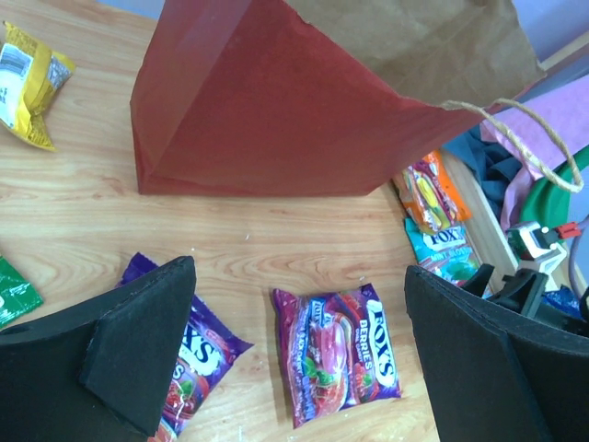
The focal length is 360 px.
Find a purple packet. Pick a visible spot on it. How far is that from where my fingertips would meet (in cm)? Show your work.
Where the fingertips would meet: pixel (298, 269), depth ≈ 14.9 cm
Purple packet: pixel (336, 350), depth ≈ 37.0 cm
Forward = object depth − fingertip depth = 37.0 − 14.9 = 22.1 cm
Right of the fingertips ≈ 3.8 cm
Down from the fingertips ≈ 11.2 cm
Total distance = √(forward² + right² + down²) = √(22.1² + 3.8² + 11.2²) = 25.1 cm
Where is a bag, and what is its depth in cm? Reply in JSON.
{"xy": [262, 97], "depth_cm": 22.3}
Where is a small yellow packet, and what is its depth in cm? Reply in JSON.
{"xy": [33, 71], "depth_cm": 31.5}
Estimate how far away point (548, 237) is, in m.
0.382
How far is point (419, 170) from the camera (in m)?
0.578
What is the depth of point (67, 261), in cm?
30.7
